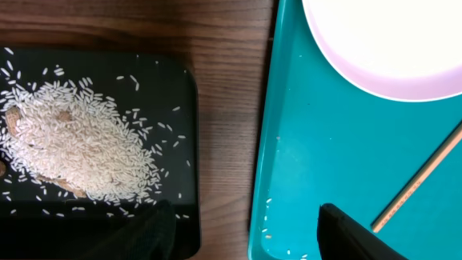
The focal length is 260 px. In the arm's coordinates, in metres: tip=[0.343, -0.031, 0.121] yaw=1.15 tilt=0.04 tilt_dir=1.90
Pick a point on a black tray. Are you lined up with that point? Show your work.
Black tray: pixel (32, 236)
Spot straight below the gripper: (242, 97)
Gap right in the image ≈ -0.197 m
Gap up in the image ≈ -0.131 m
Image right, in the arm's axes = (cos(yaw), sin(yaw)) = (cos(1.15), sin(1.15)) = (0.408, 0.913)
Image up, in the arm's axes = (-sin(yaw), cos(yaw)) = (-0.913, 0.408)
Move = gap right * image right + gap up * image up = -0.197 * (0.408, 0.913) + (-0.131) * (-0.913, 0.408) = (0.039, -0.233) m
Goal = tip + move = (0.343, -0.031) + (0.039, -0.233) = (0.382, -0.264) m
Length of the move = sqrt(0.039^2 + (-0.233)^2) = 0.236 m
Lined up (within 0.02 m)? 0.236 >= 0.02, so no
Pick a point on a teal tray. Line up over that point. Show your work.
Teal tray: pixel (348, 141)
Spot straight below the gripper: (242, 97)
Gap right in the image ≈ 0.093 m
Gap up in the image ≈ -0.039 m
Image right, in the arm's axes = (cos(yaw), sin(yaw)) = (cos(1.15), sin(1.15)) = (0.408, 0.913)
Image up, in the arm's axes = (-sin(yaw), cos(yaw)) = (-0.913, 0.408)
Move = gap right * image right + gap up * image up = 0.093 * (0.408, 0.913) + (-0.039) * (-0.913, 0.408) = (0.074, 0.069) m
Goal = tip + move = (0.343, -0.031) + (0.074, 0.069) = (0.417, 0.038) m
Length of the move = sqrt(0.074^2 + 0.069^2) = 0.101 m
Lined up to begin with (within 0.02 m)? 0.101 >= 0.02, so no
